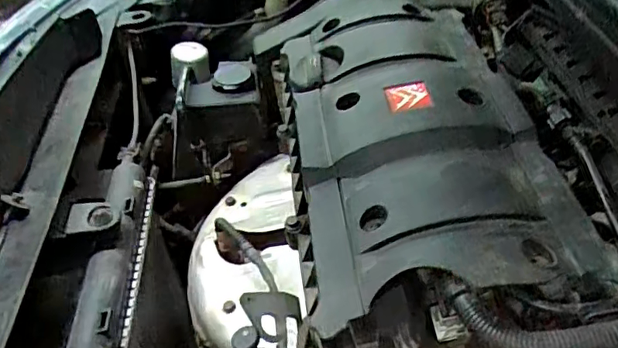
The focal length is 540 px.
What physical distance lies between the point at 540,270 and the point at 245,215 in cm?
36.3

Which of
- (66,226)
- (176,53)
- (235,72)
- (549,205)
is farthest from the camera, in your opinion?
(176,53)

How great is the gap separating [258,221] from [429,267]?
0.963 feet

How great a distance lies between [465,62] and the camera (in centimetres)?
52.8

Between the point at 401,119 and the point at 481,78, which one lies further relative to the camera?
the point at 481,78

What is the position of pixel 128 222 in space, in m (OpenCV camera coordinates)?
(-0.175, 0.047, 0.534)

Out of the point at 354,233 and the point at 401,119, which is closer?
the point at 354,233

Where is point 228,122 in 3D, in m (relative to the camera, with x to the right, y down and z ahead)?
(-0.103, -0.066, 0.690)

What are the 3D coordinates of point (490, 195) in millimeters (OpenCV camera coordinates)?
(132, 16, 388)

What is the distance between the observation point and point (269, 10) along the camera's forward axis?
0.903 m

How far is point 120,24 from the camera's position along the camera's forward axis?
763 mm

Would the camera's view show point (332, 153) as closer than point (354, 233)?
No

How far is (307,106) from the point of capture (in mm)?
503

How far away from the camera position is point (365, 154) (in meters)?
0.440

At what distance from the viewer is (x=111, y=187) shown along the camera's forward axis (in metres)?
0.588

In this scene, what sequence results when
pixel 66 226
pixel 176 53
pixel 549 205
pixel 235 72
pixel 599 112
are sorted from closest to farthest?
pixel 549 205 → pixel 599 112 → pixel 66 226 → pixel 235 72 → pixel 176 53

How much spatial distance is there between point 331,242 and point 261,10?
59.1cm

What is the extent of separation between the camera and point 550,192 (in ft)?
1.303

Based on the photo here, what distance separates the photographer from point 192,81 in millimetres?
663

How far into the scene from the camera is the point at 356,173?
43.7 cm

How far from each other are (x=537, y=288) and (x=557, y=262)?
0.077 feet

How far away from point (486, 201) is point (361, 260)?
100 mm

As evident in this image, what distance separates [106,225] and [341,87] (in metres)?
0.248
